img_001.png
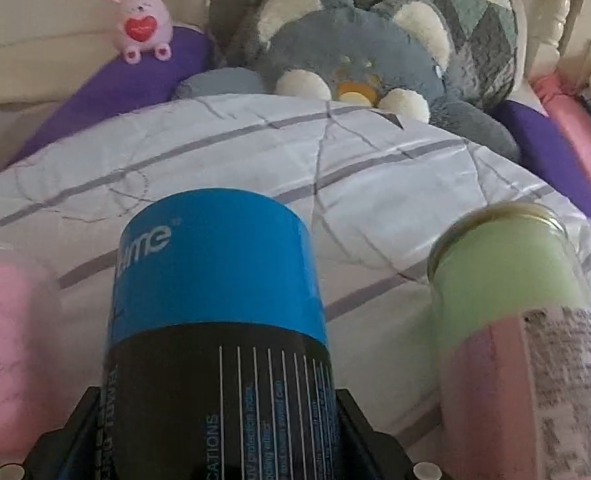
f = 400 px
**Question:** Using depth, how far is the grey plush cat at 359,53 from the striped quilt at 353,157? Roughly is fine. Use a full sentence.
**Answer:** The 3D distance between the grey plush cat at 359,53 and the striped quilt at 353,157 comes to 0.50 m.

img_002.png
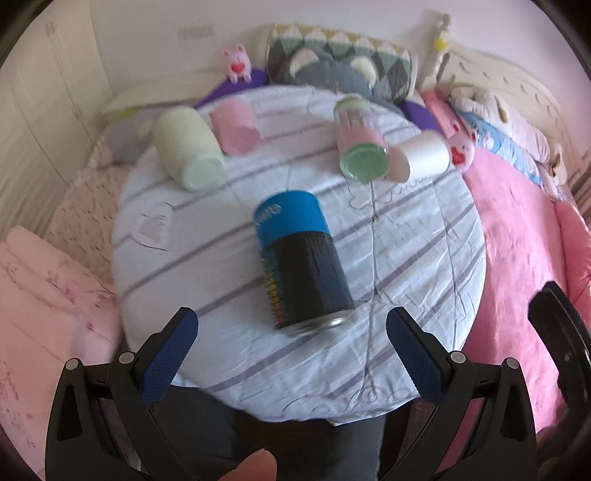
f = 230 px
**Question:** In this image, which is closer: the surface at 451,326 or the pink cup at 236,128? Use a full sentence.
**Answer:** Comparing the surface at 451,326 with the pink cup at 236,128, the nearer to the camera is the surface at 451,326.

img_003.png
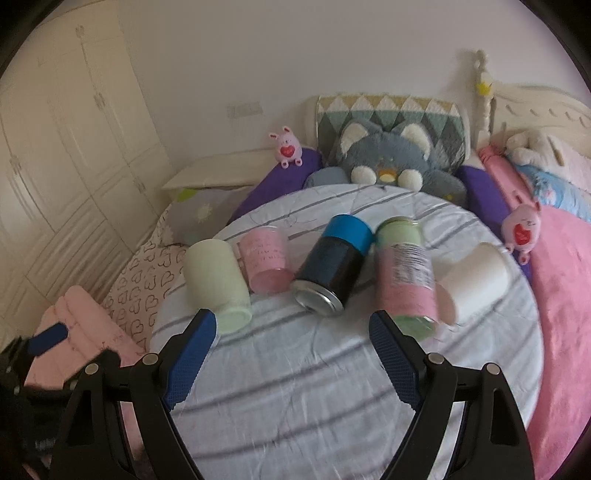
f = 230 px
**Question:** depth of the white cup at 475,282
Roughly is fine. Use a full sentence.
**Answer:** Looking through the camera, the white cup at 475,282 is about 0.18 m away.

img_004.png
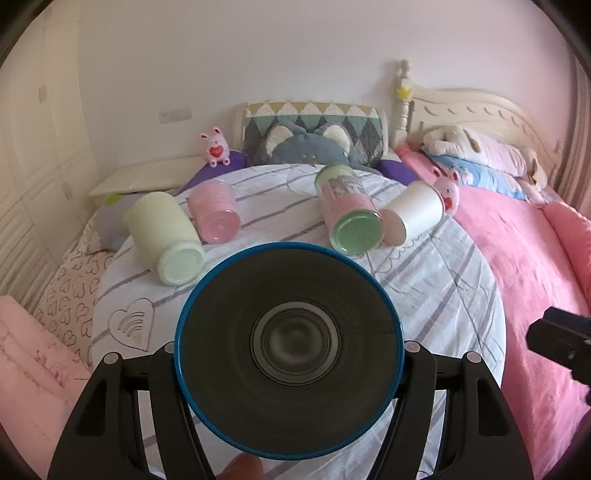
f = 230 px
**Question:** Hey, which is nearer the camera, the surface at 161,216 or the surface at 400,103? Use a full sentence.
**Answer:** Between the surface at 161,216 and the surface at 400,103, the one more in the foreground is the surface at 161,216.

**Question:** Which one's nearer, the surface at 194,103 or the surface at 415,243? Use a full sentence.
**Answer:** Out of the surface at 194,103 and the surface at 415,243, closest to the camera is the surface at 415,243.

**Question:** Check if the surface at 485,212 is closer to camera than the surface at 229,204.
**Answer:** Nope.

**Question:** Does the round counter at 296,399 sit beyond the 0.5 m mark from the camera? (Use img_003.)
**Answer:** Nope.

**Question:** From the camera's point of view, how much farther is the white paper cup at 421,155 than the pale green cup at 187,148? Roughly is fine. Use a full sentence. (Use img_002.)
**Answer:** From the viewpoint, the white paper cup at 421,155 is farther than the pale green cup at 187,148 by approximately 0.03 m.

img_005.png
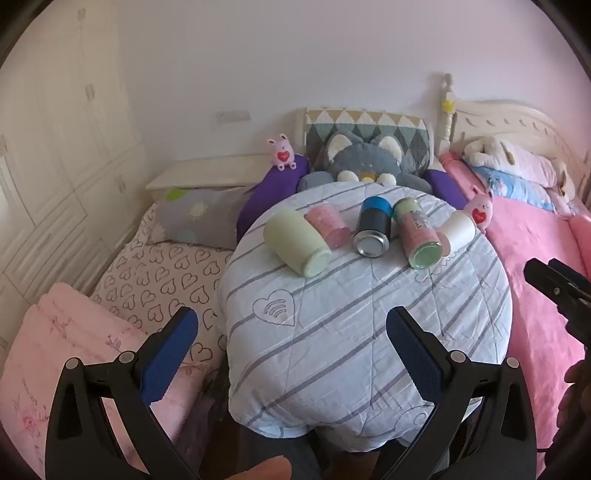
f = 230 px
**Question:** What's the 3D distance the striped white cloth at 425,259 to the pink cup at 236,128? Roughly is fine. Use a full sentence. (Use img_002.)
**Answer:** The pink cup at 236,128 lies at a distance from the striped white cloth at 425,259 of about 0.28 m.

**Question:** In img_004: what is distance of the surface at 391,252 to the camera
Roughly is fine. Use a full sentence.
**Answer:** The camera sees the surface at 391,252 at a depth of 0.27 m.

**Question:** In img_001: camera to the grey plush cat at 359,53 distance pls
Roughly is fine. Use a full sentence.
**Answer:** From the lens, the grey plush cat at 359,53 is about 0.65 m away.

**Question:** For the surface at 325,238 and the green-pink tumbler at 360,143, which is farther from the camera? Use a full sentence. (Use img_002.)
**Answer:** Of the surface at 325,238 and the green-pink tumbler at 360,143, the one with the larger depth is the green-pink tumbler at 360,143.

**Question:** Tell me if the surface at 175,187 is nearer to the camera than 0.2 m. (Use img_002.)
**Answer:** Nope.

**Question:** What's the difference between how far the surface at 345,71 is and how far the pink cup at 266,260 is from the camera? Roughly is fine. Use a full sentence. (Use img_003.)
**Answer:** The additional distance from the camera to the surface at 345,71, beyond the pink cup at 266,260, is 0.55 m.

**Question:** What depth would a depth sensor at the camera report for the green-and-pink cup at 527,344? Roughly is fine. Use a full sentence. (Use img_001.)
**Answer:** Looking through the camera, the green-and-pink cup at 527,344 is about 0.10 m away.

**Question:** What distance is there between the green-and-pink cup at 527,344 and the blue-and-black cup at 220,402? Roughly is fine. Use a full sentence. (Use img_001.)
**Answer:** The estimated distance from the blue-and-black cup at 220,402 to the green-and-pink cup at 527,344 is 0.09 m.

